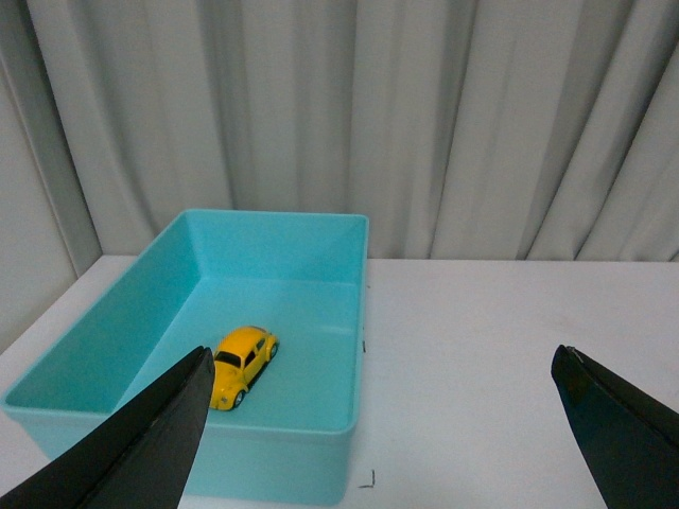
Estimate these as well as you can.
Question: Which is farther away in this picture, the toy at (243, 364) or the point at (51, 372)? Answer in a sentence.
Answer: As for the toy at (243, 364) and the point at (51, 372), the farther away is the toy at (243, 364).

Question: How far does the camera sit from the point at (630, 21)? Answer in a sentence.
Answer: Relative to the camera, the point at (630, 21) sits at a depth of 45.2 centimetres.

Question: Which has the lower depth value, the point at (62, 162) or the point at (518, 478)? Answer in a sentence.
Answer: Between the point at (518, 478) and the point at (62, 162), the nearer to the camera turns out to be the point at (518, 478).

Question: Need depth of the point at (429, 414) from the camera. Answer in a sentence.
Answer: The point at (429, 414) sits 40.1 centimetres from the camera.

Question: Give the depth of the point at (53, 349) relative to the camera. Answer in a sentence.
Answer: Seen from the camera, the point at (53, 349) lies at a depth of 31.6 centimetres.

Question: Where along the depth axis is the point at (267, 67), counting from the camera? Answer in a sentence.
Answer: The camera depth at the point at (267, 67) is 48.4 centimetres.

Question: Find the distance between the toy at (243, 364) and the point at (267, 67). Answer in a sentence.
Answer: Between the toy at (243, 364) and the point at (267, 67), the distance is 33.1 centimetres.

